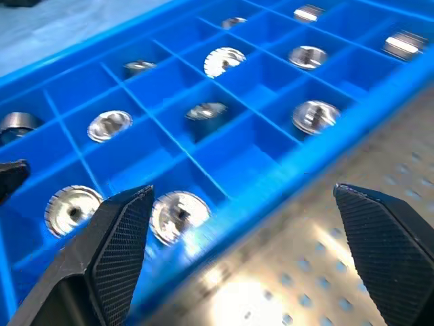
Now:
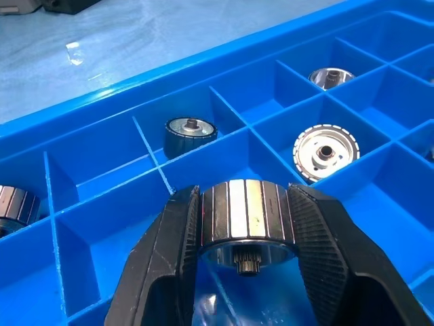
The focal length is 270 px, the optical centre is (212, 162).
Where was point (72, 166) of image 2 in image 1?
[64, 96]
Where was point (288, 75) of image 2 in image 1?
[201, 23]
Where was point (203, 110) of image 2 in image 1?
[147, 53]
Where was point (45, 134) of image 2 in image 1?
[44, 72]
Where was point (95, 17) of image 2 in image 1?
[53, 7]
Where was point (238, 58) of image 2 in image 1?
[164, 14]
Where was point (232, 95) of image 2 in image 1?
[166, 42]
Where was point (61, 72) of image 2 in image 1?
[34, 52]
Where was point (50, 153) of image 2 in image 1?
[48, 86]
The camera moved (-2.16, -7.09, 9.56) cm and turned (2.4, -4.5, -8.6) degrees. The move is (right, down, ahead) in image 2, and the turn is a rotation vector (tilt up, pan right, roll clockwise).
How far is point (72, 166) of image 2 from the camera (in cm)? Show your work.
Match in image 1: (64, 96)
Lens distortion: small
Without the rotation = (64, 96) rotated by (-2.4, 4.5, 8.6) degrees = (102, 91)
Parallax in y = 91 - 166 = -75 px
Pixels from centre = 91 - 162 = -71 px
Depth = (focal length * move down - pixels from centre * move ahead) / parallax = (270 * (-7.09) - (-71) * 9.56) / (-75) = (-1914.3 - (-678.76)) / (-75) = -1235.54 / (-75) = 16.5 cm
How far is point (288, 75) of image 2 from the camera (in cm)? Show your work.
Match in image 1: (201, 23)
Lens distortion: small
Without the rotation = (201, 23) rotated by (-2.4, 4.5, 8.6) degrees = (242, 38)
Parallax in x = 242 - 288 = -46 px
Pixels from centre = 242 - 212 = 30 px
Depth = (focal length * move right - pixels from centre * move ahead) / parallax = (270 * (-2.16) - 30 * 9.56) / (-46) = (-583.2 - 286.8) / (-46) = -870 / (-46) = 18.9 cm
